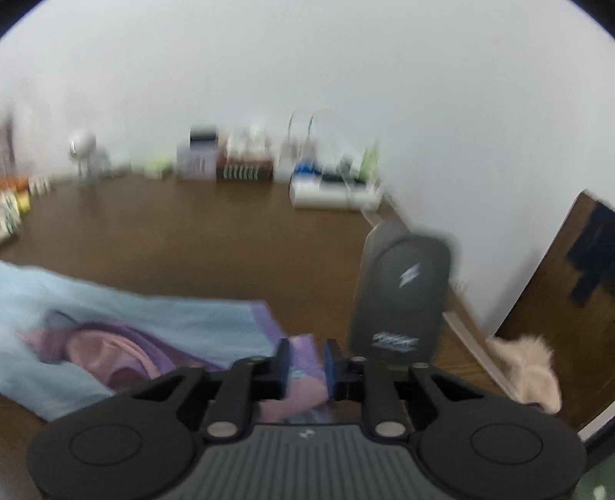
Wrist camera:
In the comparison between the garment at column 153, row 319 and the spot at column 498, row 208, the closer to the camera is the garment at column 153, row 319.
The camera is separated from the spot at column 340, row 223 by 16 inches.
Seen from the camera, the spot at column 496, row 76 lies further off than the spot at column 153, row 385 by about 15 inches.
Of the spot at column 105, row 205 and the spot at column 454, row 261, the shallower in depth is the spot at column 454, row 261.
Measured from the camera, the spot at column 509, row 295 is 32 inches away.
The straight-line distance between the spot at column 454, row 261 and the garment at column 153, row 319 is 9 inches.
